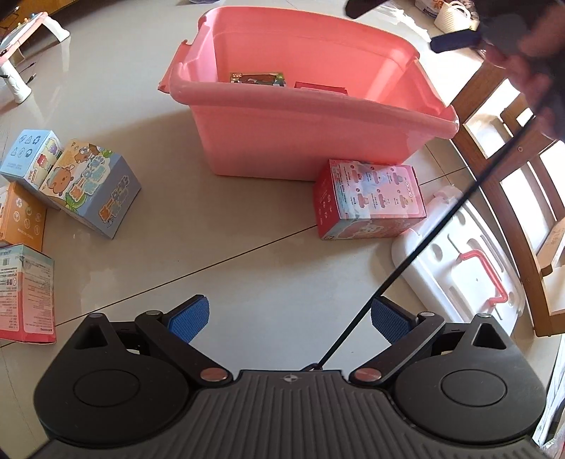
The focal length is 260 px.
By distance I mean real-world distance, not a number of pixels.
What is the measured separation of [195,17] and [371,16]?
1.840 feet

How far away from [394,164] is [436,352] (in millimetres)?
253

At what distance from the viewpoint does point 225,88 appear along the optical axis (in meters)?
0.167

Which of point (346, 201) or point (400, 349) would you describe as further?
point (346, 201)

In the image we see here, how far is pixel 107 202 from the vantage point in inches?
9.34

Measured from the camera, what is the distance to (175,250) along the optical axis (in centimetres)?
28.2

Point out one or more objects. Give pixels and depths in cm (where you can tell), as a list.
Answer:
- orange box (21, 215)
- red-pink box (367, 197): 26.2 cm
- blue bear box (92, 186): 21.4 cm
- wooden chair (520, 150)
- light blue box (30, 155)
- red-white box (25, 293)

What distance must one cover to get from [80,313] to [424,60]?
933mm

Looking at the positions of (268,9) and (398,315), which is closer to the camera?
(398,315)

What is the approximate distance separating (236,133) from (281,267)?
0.153 metres

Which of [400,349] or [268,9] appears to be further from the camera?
[268,9]

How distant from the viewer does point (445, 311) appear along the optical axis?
288 millimetres

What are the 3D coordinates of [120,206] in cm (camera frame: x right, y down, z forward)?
(-19.9, -3.4, 26.4)

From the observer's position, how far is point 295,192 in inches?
13.04

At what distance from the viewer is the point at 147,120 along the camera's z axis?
0.335 m

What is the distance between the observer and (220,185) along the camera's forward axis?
31.7cm

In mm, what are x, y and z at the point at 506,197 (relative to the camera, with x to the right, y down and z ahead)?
(395, -67, 350)

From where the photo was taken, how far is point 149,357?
6.2cm
